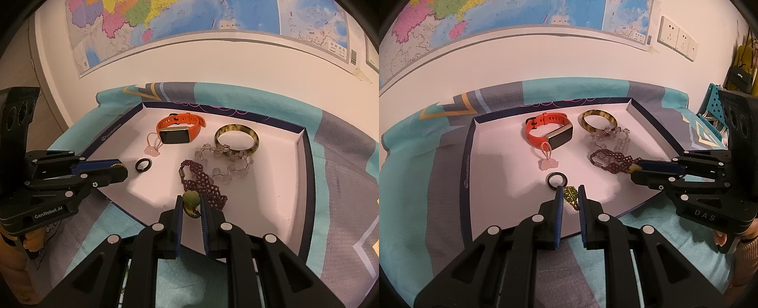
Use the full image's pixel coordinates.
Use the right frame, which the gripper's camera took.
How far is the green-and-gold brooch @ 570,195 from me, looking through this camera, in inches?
Approx. 5 inches.
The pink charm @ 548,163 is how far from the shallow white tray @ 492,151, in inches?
Approx. 3 inches.
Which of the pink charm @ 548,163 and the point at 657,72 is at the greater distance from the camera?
The point at 657,72.
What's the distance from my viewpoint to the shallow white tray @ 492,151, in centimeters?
Approx. 18 centimeters.
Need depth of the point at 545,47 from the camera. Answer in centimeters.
Approx. 21 centimeters.
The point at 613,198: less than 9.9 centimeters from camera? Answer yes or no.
No.
